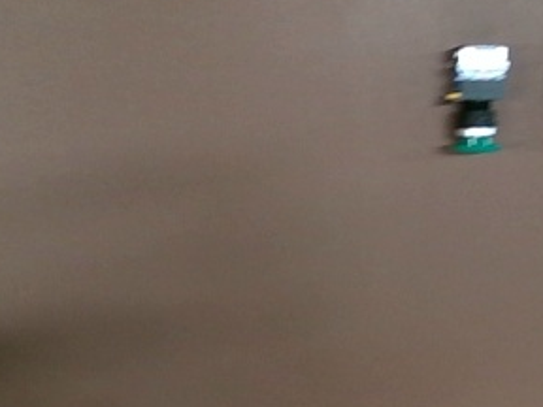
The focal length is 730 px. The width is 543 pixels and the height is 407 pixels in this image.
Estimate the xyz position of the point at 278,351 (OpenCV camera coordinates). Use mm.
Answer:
(6, 124, 605)

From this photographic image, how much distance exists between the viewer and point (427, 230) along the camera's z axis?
1.913ft

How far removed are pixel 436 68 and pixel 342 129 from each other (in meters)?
0.085

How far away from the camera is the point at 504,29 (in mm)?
553

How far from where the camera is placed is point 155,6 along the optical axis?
1.830 feet

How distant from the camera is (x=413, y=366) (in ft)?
1.985

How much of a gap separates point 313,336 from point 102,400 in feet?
0.615

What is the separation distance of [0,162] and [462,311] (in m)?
0.386

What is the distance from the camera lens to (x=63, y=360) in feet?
2.004

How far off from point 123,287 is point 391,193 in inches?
9.00

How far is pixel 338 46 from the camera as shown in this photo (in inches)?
22.00

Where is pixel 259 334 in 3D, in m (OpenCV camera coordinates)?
(-0.010, 0.109, 0.603)

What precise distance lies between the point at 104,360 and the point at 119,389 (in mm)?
28

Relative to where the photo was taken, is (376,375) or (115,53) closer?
(115,53)

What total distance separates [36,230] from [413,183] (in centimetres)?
30.0

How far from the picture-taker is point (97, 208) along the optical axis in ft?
1.924

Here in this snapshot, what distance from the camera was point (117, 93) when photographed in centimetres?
57.0

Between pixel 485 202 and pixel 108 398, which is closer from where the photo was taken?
pixel 485 202

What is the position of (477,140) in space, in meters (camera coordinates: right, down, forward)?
(0.155, -0.047, 0.543)

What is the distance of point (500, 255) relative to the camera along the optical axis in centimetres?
58.5
